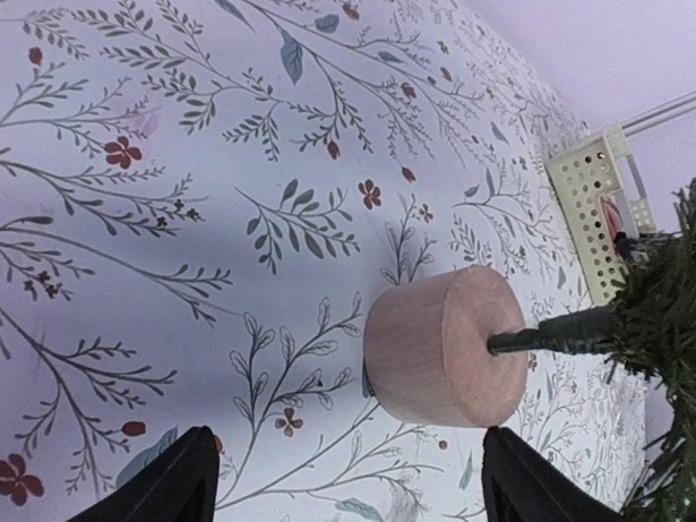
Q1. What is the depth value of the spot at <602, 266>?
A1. Around 44.4 centimetres.

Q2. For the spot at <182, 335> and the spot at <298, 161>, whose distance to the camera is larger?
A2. The spot at <298, 161>, by depth.

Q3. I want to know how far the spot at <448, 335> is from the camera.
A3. Looks like 15.0 centimetres.

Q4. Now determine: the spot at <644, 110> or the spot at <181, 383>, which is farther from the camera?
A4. I'd go with the spot at <644, 110>.

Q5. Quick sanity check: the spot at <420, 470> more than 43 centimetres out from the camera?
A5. Nope

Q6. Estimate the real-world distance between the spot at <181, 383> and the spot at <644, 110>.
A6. Roughly 95.7 centimetres in a straight line.

